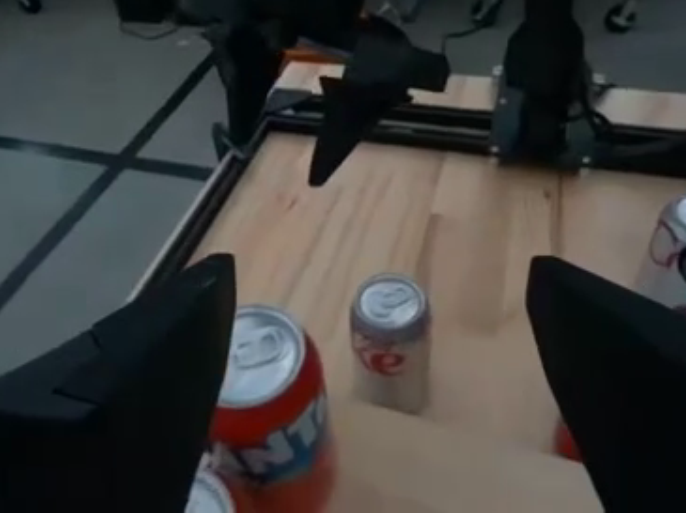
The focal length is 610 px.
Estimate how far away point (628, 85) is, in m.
2.262
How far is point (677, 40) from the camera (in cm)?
247.3
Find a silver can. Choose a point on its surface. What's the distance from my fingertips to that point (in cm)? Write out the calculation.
Where the fingertips would meet: pixel (387, 286), depth ≈ 11.0 cm
Silver can: pixel (391, 314), depth ≈ 45.9 cm
Forward = object depth - fingertip depth = 45.9 - 11.0 = 34.9 cm
Right of the fingertips ≈ 3.6 cm
Down from the fingertips ≈ 8.2 cm
Distance = √(forward² + right² + down²) = √(34.9² + 3.6² + 8.2²) = 36.0 cm
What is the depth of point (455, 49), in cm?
256.0
